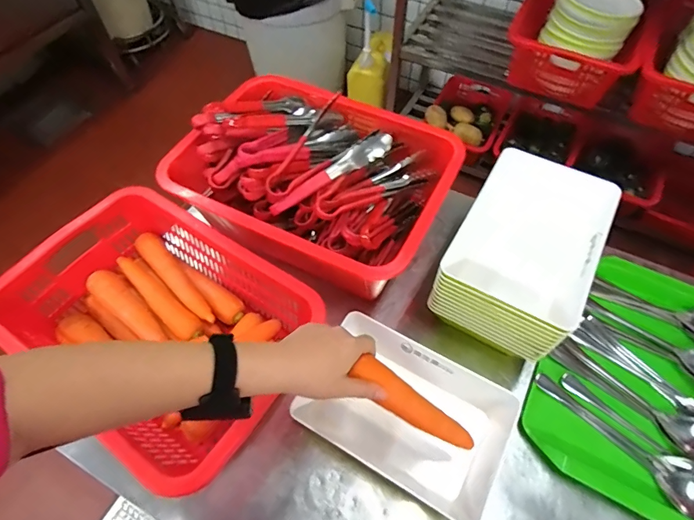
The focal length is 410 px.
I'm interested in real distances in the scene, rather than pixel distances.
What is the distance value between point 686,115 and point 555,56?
422 millimetres

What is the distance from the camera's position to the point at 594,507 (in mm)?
582

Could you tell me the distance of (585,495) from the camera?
59.1 centimetres

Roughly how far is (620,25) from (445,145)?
0.93m

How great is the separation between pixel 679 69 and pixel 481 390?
1218mm

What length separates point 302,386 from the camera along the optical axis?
41.9 cm

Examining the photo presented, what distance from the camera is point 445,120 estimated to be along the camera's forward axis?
167.4cm

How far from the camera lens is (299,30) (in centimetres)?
165.9

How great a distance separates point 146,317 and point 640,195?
1637 millimetres

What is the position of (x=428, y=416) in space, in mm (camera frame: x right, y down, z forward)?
(102, 196, 507)

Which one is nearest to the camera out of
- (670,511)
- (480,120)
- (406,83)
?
(670,511)

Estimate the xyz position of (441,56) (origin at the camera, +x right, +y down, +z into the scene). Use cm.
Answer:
(44.2, -95.3, 189.6)

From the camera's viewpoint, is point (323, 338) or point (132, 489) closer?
point (323, 338)

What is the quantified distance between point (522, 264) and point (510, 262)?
18mm

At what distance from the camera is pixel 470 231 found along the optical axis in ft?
2.20

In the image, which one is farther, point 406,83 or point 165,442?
point 406,83

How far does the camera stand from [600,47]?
1.24 meters

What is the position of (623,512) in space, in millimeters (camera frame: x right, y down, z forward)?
(394, 360, 577)

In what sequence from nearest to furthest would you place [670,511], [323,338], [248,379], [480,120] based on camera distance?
[248,379], [323,338], [670,511], [480,120]

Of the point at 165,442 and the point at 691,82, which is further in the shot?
the point at 691,82

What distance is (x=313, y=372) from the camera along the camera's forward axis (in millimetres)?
424

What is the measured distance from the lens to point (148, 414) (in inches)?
13.70

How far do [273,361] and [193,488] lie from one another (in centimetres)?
21.9
